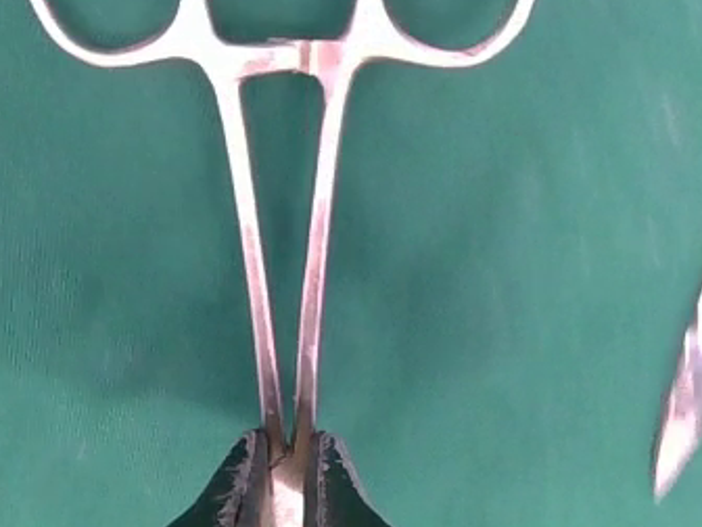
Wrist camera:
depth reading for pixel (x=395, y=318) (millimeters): 153
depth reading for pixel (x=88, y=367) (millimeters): 149
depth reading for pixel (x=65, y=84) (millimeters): 125
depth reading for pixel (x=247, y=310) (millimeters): 148
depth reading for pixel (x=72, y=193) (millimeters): 133
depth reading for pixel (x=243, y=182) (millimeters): 136
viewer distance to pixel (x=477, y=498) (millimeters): 178
